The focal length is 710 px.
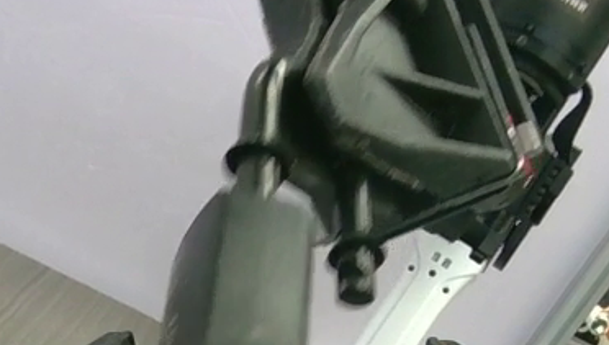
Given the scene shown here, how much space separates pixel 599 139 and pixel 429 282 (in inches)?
12.83

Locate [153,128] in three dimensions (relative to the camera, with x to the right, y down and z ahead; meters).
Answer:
(-0.178, -0.050, 0.841)

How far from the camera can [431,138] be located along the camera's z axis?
0.196 m

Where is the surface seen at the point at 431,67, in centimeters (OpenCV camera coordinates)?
(3.8, -3.1, 22.0)

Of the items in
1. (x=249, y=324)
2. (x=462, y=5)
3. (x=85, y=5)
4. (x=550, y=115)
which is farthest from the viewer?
(x=85, y=5)

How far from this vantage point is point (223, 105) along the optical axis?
826 millimetres

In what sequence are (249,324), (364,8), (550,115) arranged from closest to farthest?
(249,324) → (364,8) → (550,115)

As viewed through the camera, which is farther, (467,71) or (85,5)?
(85,5)

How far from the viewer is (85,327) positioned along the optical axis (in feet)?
2.615

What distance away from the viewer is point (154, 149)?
2.782 ft

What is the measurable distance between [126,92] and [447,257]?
0.439 meters

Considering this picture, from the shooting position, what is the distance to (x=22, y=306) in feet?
2.548

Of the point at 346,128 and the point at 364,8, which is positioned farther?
the point at 364,8

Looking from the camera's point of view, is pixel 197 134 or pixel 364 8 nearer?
pixel 364 8

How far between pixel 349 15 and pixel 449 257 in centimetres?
42.9

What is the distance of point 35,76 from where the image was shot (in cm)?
84.0

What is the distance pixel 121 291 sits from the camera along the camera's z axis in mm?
884

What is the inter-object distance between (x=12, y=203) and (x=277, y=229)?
0.843 metres

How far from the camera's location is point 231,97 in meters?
0.824

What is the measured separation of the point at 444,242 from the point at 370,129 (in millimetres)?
449

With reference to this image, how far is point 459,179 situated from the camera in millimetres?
193

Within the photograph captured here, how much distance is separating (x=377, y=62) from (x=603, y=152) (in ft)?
2.251

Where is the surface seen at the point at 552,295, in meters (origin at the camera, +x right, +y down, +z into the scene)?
(0.298, 0.148, 0.842)
